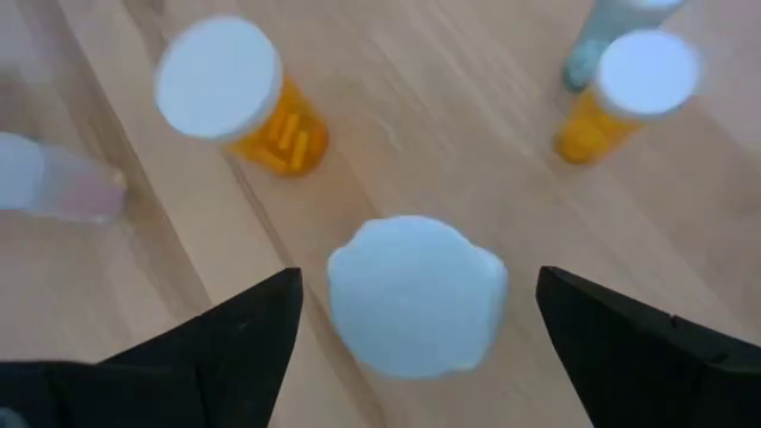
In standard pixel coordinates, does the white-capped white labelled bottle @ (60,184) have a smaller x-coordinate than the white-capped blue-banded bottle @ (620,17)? yes
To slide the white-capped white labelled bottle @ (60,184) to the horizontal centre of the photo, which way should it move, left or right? right
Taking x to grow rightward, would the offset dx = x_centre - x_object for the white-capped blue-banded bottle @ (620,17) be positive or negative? negative
